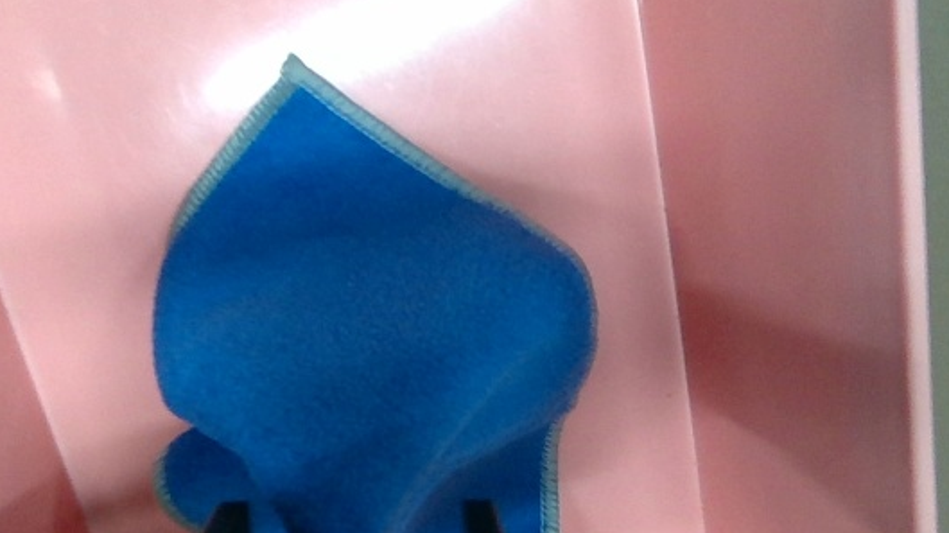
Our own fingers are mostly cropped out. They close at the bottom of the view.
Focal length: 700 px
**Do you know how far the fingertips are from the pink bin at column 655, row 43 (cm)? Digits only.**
16.5

